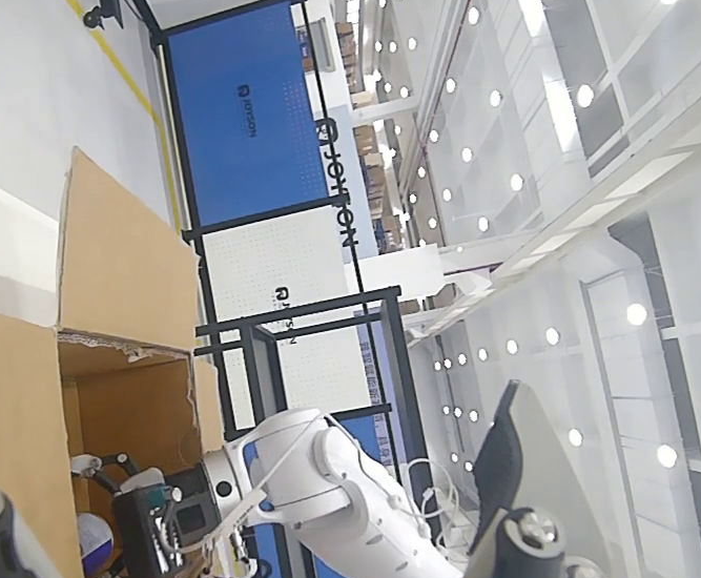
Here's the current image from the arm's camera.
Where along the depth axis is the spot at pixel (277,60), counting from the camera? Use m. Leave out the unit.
3.708
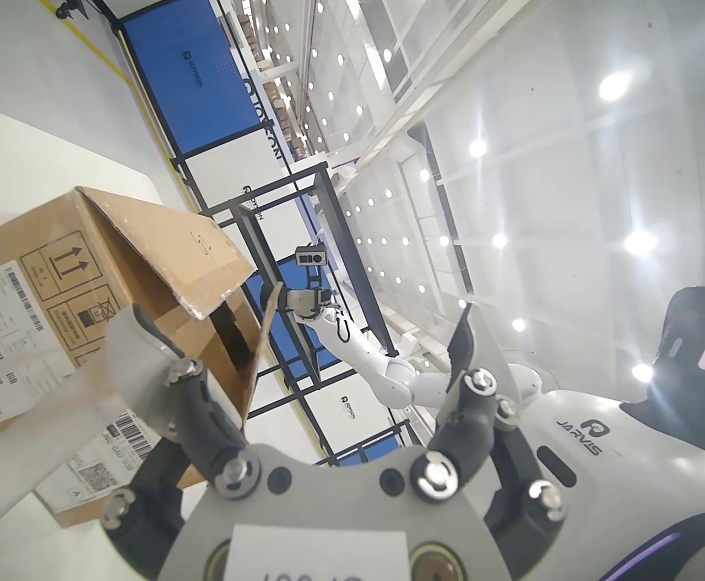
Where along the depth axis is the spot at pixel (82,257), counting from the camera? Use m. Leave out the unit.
0.163
